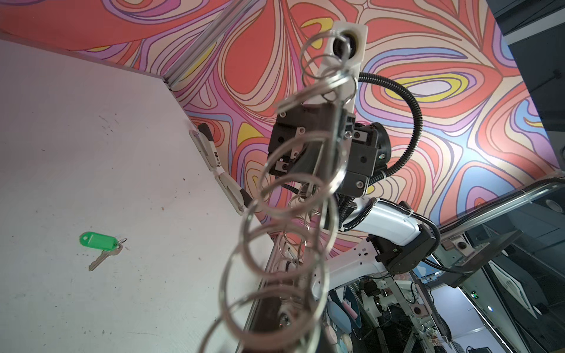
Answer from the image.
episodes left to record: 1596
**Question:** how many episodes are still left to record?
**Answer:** there are 1596 episodes left to record.

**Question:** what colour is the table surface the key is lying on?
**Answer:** the table surface is a pale whitish grey.

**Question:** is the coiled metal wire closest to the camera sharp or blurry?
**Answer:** blurry, out of focus

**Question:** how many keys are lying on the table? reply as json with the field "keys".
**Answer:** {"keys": 1}

**Question:** From where this photo was taken, how far away is the green tag @ (x=97, y=239)? Measure in centimetres. A rough figure will do. Write numbers in words.
**Answer:** thirty-two centimetres

